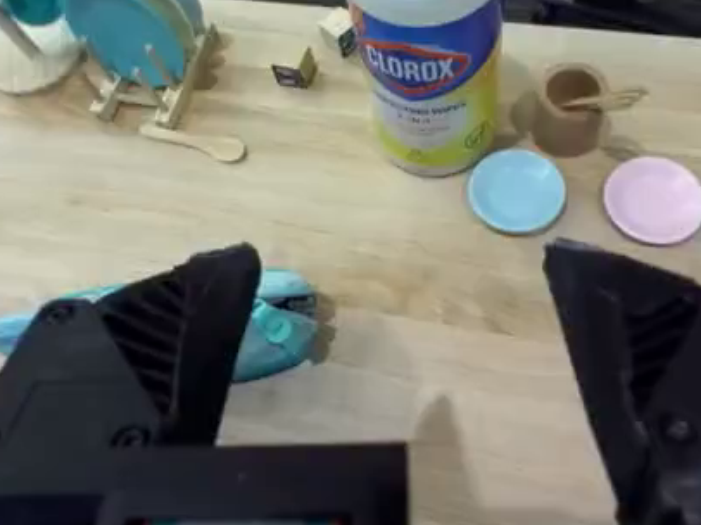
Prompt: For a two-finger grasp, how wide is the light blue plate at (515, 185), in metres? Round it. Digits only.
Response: 0.08

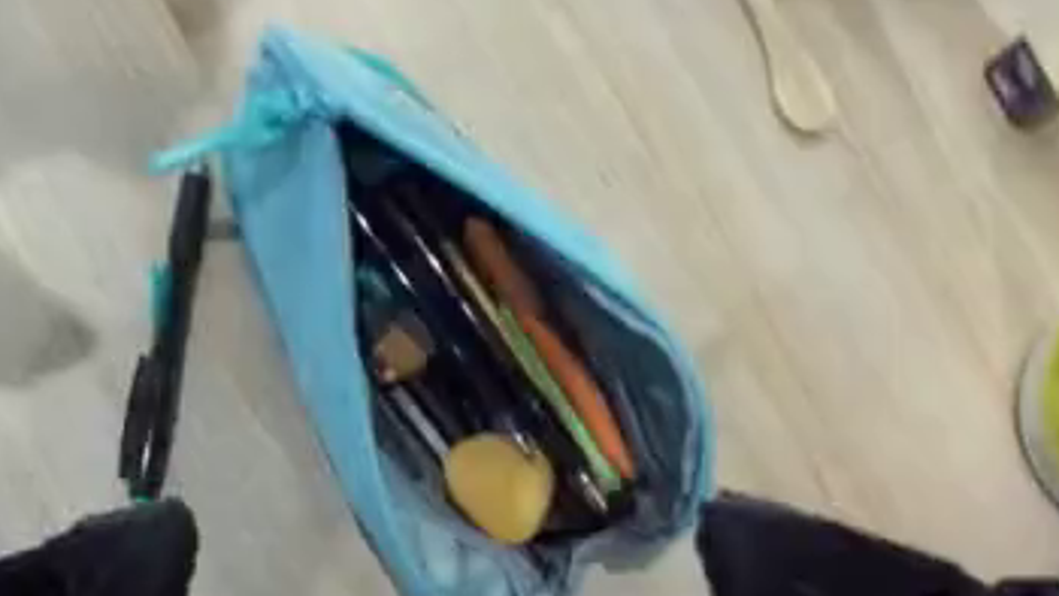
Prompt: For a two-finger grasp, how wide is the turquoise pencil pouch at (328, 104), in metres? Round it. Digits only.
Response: 0.10

